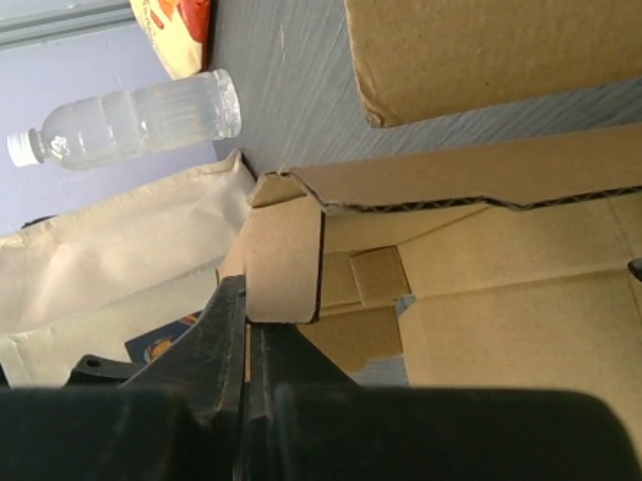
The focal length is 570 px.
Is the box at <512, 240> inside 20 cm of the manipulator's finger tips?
yes
